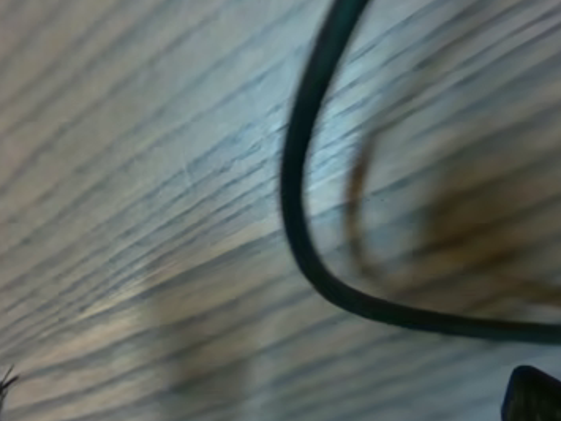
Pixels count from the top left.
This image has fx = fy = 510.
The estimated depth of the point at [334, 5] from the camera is 127 mm.
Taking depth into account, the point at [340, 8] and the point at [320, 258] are 63 mm apart.
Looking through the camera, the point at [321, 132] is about 131 mm away.
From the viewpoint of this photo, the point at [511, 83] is 121 mm away.
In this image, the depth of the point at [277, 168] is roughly 134 mm.
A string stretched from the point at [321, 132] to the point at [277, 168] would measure 15 mm.
